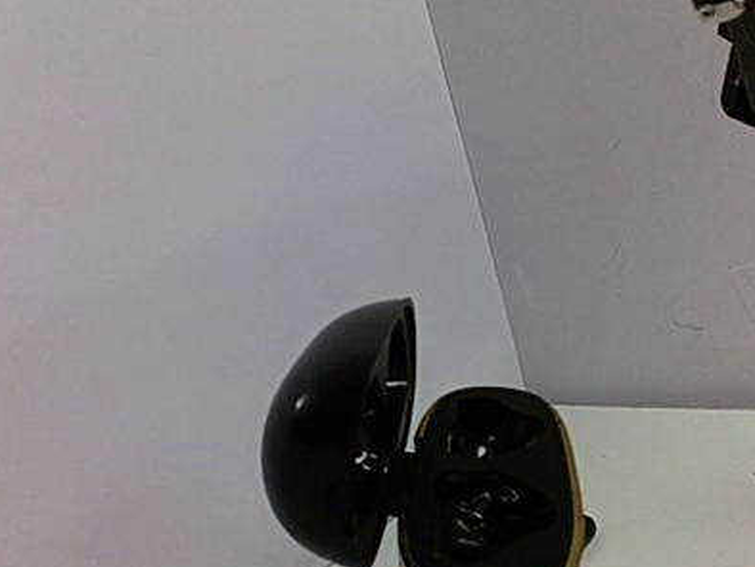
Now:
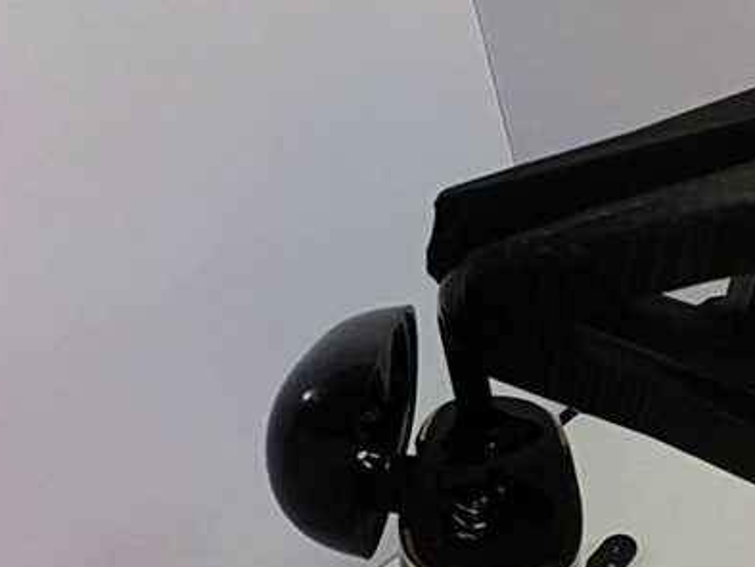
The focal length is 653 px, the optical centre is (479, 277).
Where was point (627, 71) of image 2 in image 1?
[578, 58]
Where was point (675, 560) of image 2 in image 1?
[643, 533]
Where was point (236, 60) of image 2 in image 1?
[194, 51]
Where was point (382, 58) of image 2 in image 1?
[337, 51]
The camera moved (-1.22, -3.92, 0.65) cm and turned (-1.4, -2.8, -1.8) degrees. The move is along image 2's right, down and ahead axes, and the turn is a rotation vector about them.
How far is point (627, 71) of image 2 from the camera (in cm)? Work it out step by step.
Match in image 1: (578, 58)
Lens distortion: too large to triangulate
Depth ≈ 83.8 cm
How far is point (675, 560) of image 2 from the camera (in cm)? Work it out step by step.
Match in image 1: (643, 533)
Lens distortion: too large to triangulate
Depth ≈ 61.0 cm
